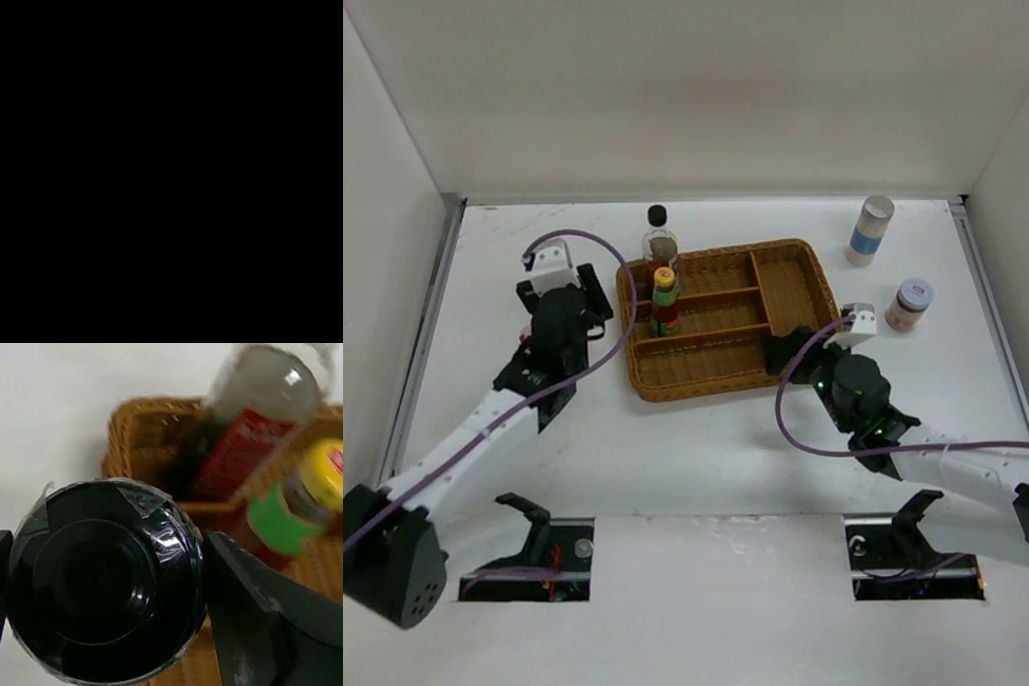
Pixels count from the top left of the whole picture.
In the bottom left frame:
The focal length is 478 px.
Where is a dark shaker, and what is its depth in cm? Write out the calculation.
Location: (105, 581)
Endpoints: (7, 588), (203, 579)
Apparent span = sqrt((203 - 7)**2 + (588 - 579)**2) = 196 px
Real span ~ 5.3 cm
Distance = focal length * real span / apparent span = 478 * 5.3 / 196 = 12.9 cm
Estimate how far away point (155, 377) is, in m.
0.49
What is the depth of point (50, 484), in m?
0.41
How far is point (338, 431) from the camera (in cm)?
45.2
